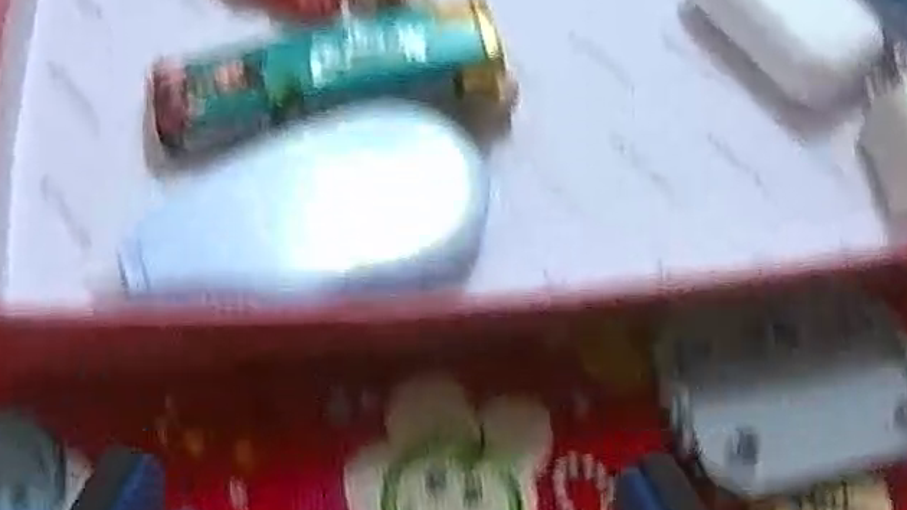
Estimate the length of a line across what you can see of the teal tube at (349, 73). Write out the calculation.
True span ≈ 7.9 cm
Endpoints: (149, 104), (502, 50)
Span in pixels = √((502 - 149)² + (104 - 50)²) = 357 px
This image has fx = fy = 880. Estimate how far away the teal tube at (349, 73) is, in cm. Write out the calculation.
Depth = focal length · true span / span in pixels = 880 · 7.9 / 357 = 19.5 cm
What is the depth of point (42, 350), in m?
0.152
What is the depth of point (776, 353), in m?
0.173
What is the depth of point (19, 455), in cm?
15.9
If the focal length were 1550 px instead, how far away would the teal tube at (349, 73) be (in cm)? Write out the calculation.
Depth = focal length · true span / span in pixels = 1550 · 7.9 / 357 = 34.3 cm
